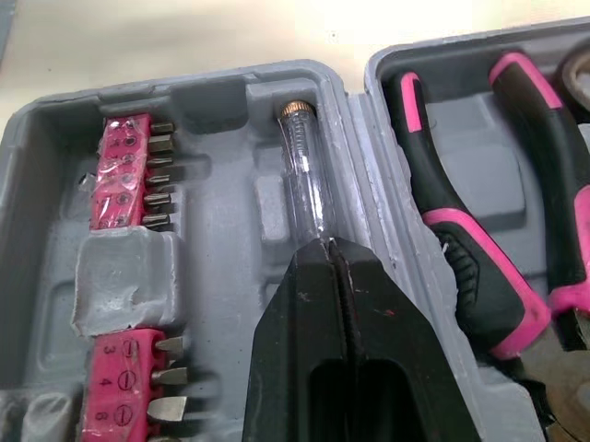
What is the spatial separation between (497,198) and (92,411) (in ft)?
0.420

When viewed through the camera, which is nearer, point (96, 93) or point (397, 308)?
point (397, 308)

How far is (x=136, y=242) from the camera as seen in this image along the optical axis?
10.7 cm

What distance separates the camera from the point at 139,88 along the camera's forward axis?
12.7 centimetres

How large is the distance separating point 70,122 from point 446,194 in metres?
0.133

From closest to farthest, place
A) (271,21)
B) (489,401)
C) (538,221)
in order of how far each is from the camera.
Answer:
(489,401)
(538,221)
(271,21)

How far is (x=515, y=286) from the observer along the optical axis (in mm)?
92

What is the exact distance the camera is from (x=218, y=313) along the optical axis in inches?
4.08

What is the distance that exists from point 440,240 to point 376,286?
0.042 metres

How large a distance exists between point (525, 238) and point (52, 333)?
14.6 centimetres

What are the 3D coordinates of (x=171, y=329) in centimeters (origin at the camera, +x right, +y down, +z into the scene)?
(-3.5, 3.0, 10.0)

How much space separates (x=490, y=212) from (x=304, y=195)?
0.191ft

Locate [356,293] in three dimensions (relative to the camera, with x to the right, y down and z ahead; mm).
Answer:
(11, 13, 67)

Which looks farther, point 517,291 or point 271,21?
point 271,21

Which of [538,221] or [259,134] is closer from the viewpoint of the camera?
[538,221]

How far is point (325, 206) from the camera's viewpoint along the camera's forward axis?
112 millimetres

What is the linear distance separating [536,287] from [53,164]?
0.166 m

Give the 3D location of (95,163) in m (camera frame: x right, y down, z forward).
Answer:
(-0.074, -0.021, 0.132)

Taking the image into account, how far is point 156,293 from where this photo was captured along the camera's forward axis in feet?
0.332

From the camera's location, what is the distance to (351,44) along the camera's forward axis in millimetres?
151

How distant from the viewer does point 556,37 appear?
129 mm

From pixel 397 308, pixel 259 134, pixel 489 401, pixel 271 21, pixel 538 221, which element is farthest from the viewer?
pixel 271 21

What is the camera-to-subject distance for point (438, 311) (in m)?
0.093
